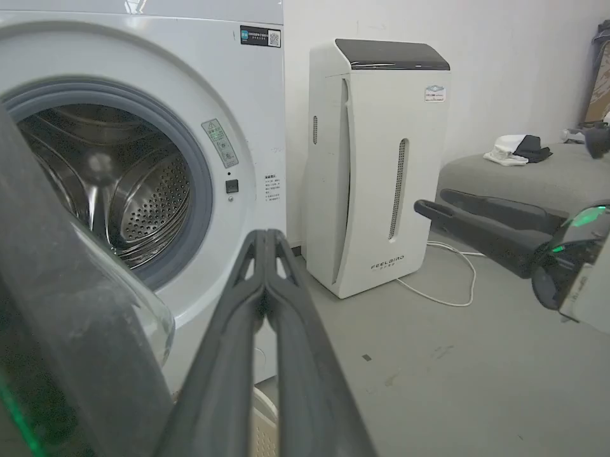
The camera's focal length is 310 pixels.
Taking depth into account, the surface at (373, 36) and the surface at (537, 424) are 1.234 m apart.
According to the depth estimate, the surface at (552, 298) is 0.245 m from the camera.
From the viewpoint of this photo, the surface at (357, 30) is 1.100 m away.
